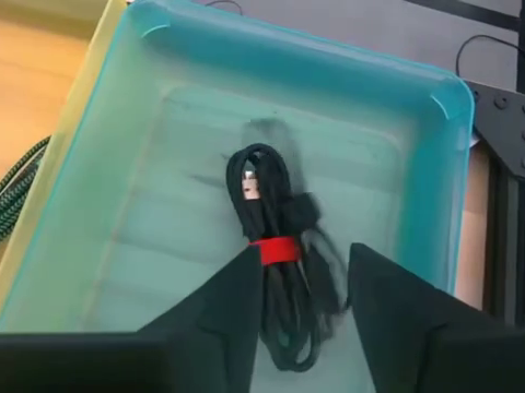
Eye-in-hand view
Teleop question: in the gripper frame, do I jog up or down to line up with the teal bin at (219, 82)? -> up
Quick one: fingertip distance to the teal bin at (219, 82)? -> 169 millimeters
